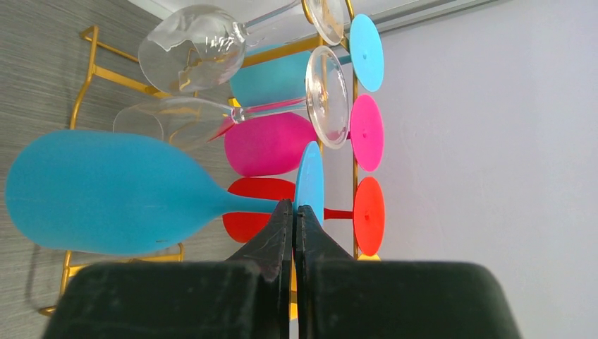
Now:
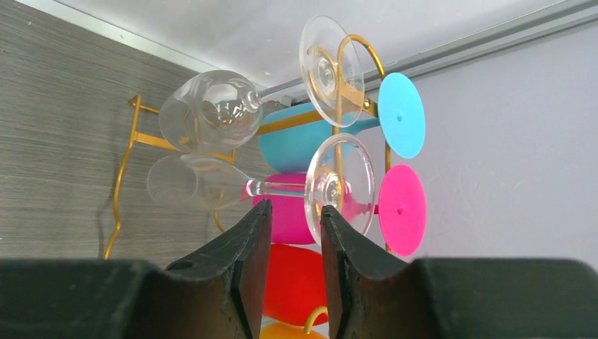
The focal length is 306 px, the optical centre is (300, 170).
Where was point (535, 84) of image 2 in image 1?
[463, 47]
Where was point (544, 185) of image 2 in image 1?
[466, 131]
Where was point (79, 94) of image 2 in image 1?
[19, 16]
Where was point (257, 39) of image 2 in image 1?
out of view
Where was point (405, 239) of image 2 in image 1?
[369, 157]
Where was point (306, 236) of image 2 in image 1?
[281, 164]
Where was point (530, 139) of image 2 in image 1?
[457, 93]
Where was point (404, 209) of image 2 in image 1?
[367, 133]
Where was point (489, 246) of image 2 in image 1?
[423, 183]
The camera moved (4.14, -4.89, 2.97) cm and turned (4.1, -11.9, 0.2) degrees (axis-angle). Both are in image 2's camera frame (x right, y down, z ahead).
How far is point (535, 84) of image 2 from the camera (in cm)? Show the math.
Same point in image 1: (463, 47)
Lens distortion: small
With the camera's turn undone = (463, 47) rotated by (-4.1, 11.9, -0.2) degrees = (549, 55)
Shift in y = 55 − 84 = -29 px
Pixels from centre = 55 − 170 = -115 px
Depth = (focal length × move down − pixels from centre × move ahead) ÷ shift = (306 × (-4.89) − (-115) × 2.97) ÷ (-29) = (-1496.34 − (-341.55)) ÷ (-29) = -1154.79 ÷ (-29) = 39.8 cm
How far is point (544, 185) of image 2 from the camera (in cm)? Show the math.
Same point in image 1: (466, 131)
Lens distortion: small
With the camera's turn undone = (466, 131) rotated by (-4.1, 11.9, -0.2) degrees = (558, 148)
Shift in y = 148 − 185 = -37 px
Pixels from centre = 148 − 170 = -22 px
Depth = (focal length × move down − pixels from centre × move ahead) ÷ shift = (306 × (-4.89) − (-22) × 2.97) ÷ (-37) = (-1496.34 − (-65.34)) ÷ (-37) = -1431 ÷ (-37) = 38.7 cm
